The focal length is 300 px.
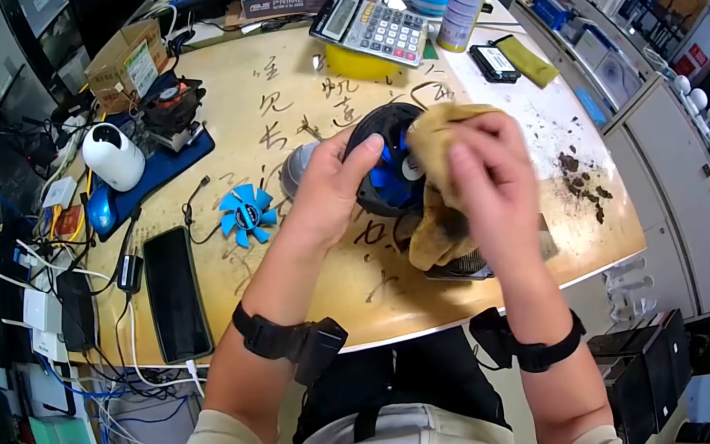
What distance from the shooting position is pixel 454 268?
0.305m

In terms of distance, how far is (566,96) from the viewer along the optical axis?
0.480 m

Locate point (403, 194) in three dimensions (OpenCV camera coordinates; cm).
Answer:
(4.3, -2.5, 26.3)

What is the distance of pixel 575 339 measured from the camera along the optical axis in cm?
19.4

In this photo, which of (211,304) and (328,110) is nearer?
(211,304)

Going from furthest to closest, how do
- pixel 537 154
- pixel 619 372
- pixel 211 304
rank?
pixel 619 372 > pixel 537 154 > pixel 211 304

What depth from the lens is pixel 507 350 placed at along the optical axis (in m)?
0.243

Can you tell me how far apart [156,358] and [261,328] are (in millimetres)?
190

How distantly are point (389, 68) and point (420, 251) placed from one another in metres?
0.347

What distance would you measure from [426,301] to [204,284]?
271 millimetres

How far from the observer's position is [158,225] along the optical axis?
0.359 m

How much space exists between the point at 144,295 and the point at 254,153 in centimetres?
25.0

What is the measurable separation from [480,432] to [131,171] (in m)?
0.651

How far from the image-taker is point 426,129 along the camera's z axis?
0.196 metres

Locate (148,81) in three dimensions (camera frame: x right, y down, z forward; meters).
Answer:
(-0.414, -0.272, 0.439)

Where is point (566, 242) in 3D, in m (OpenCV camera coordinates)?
(0.310, 0.031, 0.363)

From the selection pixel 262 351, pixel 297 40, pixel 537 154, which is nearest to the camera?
pixel 262 351

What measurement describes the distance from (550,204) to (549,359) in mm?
274

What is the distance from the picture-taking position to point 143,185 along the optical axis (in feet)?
1.235

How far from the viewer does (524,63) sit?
0.495m

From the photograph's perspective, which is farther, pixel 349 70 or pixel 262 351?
pixel 349 70

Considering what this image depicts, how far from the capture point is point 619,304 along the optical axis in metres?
0.980

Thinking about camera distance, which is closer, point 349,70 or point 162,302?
point 349,70
